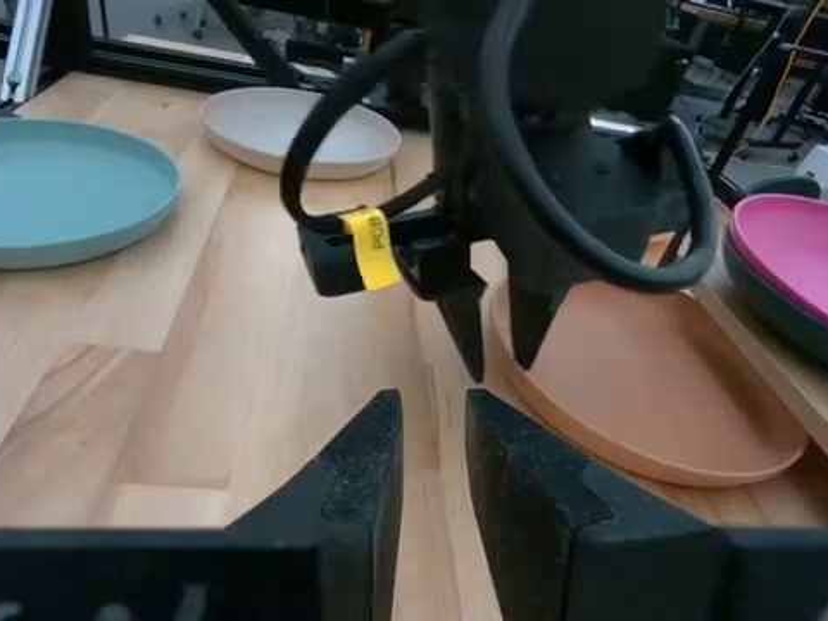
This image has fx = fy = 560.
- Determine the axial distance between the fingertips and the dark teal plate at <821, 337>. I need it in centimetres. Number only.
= 16.2
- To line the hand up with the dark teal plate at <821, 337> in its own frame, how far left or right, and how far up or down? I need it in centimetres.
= right by 20.8, down by 5.3
